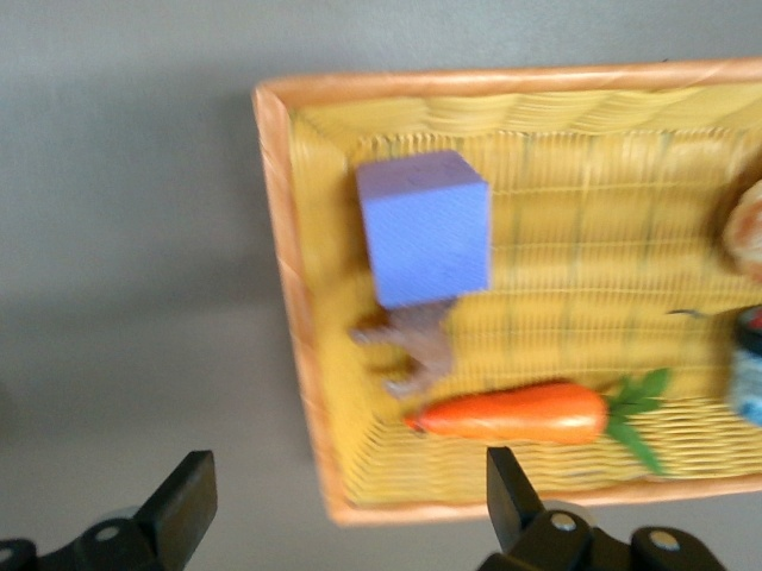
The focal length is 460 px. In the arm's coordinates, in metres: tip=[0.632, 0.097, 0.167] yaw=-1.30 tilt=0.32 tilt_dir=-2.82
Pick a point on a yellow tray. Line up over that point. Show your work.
Yellow tray: at (298, 297)
Where the gripper would land: (359, 282)
Gap right in the image ≈ -0.030 m
Gap up in the image ≈ 0.018 m (as if seen from straight overhead; perspective puts the point's pixel below the landing spot)
Image right, in the arm's axes = (cos(yaw), sin(yaw)) = (cos(-1.30), sin(-1.30)) = (0.267, -0.964)
Image up, in the arm's axes = (-sin(yaw), cos(yaw)) = (0.964, 0.267)
Move = gap right · image right + gap up · image up = -0.030 · (0.267, -0.964) + 0.018 · (0.964, 0.267) = (0.009, 0.034) m
Target = tip + move = (0.632, 0.097) + (0.009, 0.034) = (0.641, 0.131) m
Length of the move = √(0.009² + 0.034²) = 0.035 m
Already lined up (within 0.02 m)? 0.035 ≥ 0.02, so no
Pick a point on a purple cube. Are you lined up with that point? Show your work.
Purple cube: at (425, 226)
Where the gripper would land: (359, 282)
Gap right in the image ≈ 0.034 m
Gap up in the image ≈ 0.056 m
Image right, in the arm's axes = (cos(yaw), sin(yaw)) = (cos(-1.30), sin(-1.30)) = (0.267, -0.964)
Image up, in the arm's axes = (-sin(yaw), cos(yaw)) = (0.964, 0.267)
Move = gap right · image right + gap up · image up = 0.034 · (0.267, -0.964) + 0.056 · (0.964, 0.267) = (0.063, -0.018) m
Target = tip + move = (0.632, 0.097) + (0.063, -0.018) = (0.695, 0.079) m
Length of the move = √(0.063² + (-0.018)²) = 0.066 m
Lined up (within 0.02 m)? 0.066 ≥ 0.02, so no
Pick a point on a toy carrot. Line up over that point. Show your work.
Toy carrot: at (512, 411)
Where the gripper would land: (359, 282)
Gap right in the image ≈ 0.109 m
Gap up in the image ≈ -0.103 m
Image right, in the arm's axes = (cos(yaw), sin(yaw)) = (cos(-1.30), sin(-1.30)) = (0.267, -0.964)
Image up, in the arm's axes = (-sin(yaw), cos(yaw)) = (0.964, 0.267)
Move = gap right · image right + gap up · image up = 0.109 · (0.267, -0.964) + (-0.103) · (0.964, 0.267) = (-0.070, -0.133) m
Target = tip + move = (0.632, 0.097) + (-0.070, -0.133) = (0.562, -0.036) m
Length of the move = √((-0.070)² + (-0.133)²) = 0.150 m
Already lined up (within 0.02 m)? 0.150 ≥ 0.02, so no
